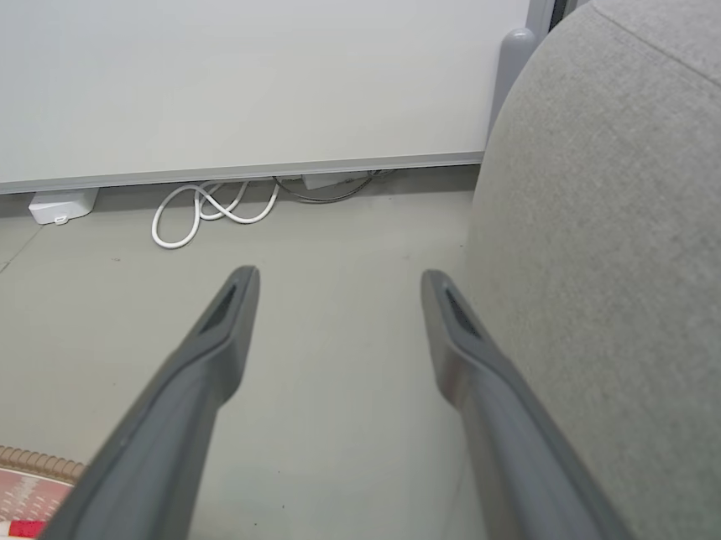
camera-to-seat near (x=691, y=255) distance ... 11.8 centimeters.
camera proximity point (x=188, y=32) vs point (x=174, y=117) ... Point (x=188, y=32).
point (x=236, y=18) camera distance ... 47.0 centimeters.
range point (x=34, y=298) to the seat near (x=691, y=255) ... 69.4 centimeters.
